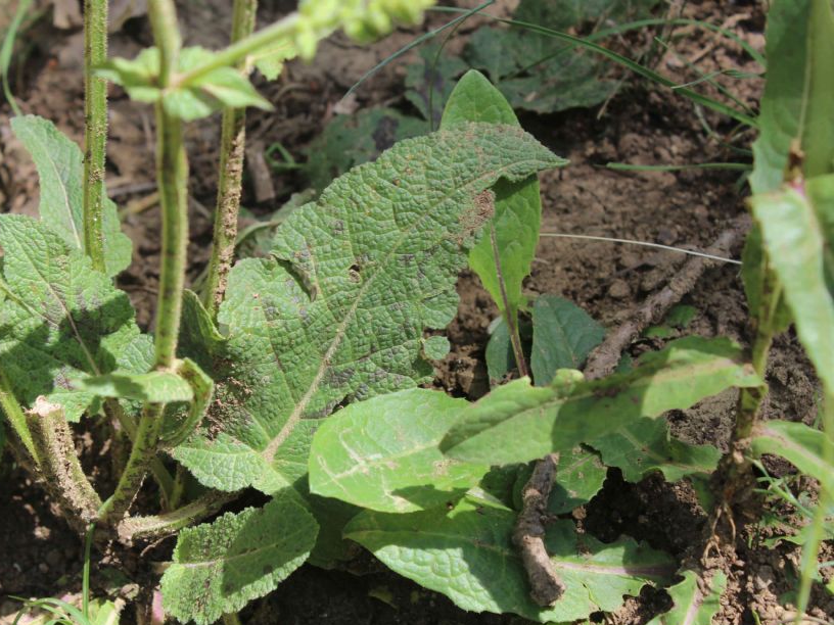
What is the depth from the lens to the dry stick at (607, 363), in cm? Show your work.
Edges: (738, 217), (538, 604)
Actual size across the line of sight ≈ 17.2 cm
Size in the image = √((738 − 538)² + (604 − 217)²) = 436 px
Focal length ≈ 2350 px
Depth = focal length × actual size ÷ size in the image = 2350 × 17.2 ÷ 436 = 92.7 cm
